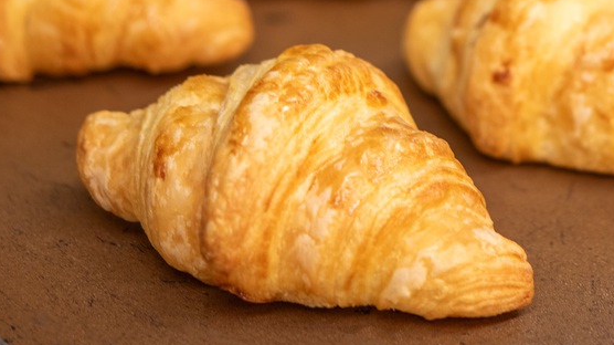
(1) Could a parallel gripper set to 2 inches close around the baked pastry at (305, 191)? Return JSON.
Solution: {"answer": false}
(2) how long is the thing, the baked pastry at (305, 191)
(in inches) No need to be exact. Return JSON.
Solution: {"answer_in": 5}
